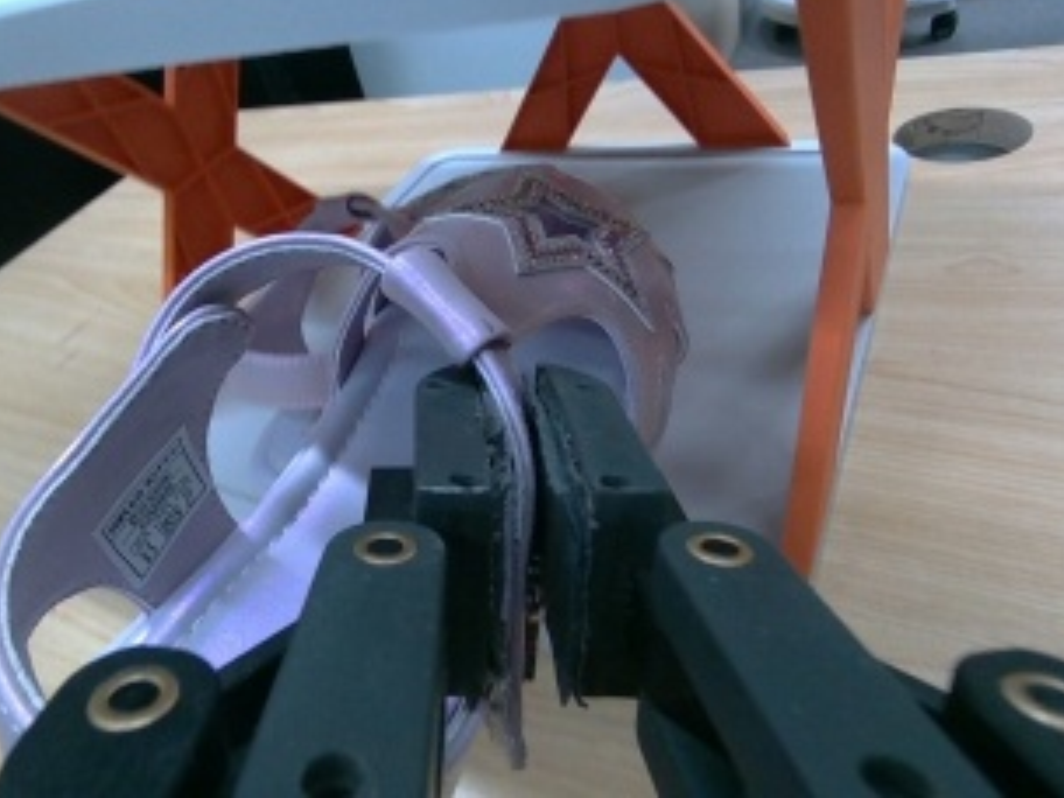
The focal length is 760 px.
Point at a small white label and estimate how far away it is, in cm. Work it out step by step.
Position in the image: (155, 509)
Edges: (116, 560), (194, 461)
Span in the image = sqrt((194 - 116)**2 + (560 - 461)**2) = 126 px
True span ~ 2.5 cm
Depth = focal length * true span / span in the image = 760 * 2.5 / 126 = 15.1 cm
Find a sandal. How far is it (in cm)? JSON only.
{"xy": [516, 278], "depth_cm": 13.7}
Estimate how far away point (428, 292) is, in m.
0.11
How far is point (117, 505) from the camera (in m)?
0.14
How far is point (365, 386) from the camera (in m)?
0.17
